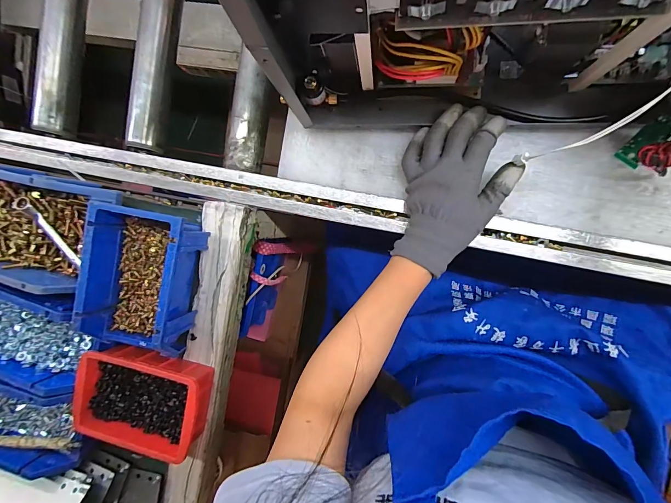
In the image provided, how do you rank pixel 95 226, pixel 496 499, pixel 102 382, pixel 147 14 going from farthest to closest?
pixel 147 14, pixel 102 382, pixel 95 226, pixel 496 499

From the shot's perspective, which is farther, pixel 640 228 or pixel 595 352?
pixel 595 352

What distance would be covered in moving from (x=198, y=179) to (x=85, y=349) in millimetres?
245

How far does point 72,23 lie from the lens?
480 mm

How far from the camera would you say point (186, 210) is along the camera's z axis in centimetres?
41.6

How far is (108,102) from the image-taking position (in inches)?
28.04

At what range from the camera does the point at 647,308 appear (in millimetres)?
463

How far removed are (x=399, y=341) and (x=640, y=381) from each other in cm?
28.8

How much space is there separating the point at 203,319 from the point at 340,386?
0.625 feet

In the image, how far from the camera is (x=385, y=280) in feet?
1.20

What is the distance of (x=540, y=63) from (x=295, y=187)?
284mm

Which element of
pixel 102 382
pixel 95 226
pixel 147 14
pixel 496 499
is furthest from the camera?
pixel 147 14

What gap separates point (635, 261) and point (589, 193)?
9.1 cm

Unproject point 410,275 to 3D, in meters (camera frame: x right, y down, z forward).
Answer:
(0.079, 0.025, 0.354)

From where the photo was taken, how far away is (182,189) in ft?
1.43

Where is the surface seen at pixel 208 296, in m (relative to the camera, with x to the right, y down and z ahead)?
(-0.155, 0.055, 0.412)

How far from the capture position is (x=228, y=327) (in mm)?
413

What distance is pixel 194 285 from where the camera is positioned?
414 mm

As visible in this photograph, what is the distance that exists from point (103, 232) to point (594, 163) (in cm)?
53.1

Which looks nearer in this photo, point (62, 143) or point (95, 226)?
point (95, 226)

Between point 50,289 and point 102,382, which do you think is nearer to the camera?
point 50,289

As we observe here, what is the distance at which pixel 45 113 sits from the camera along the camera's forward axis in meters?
0.48

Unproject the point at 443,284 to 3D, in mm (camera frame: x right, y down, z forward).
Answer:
(169, 52, 527)
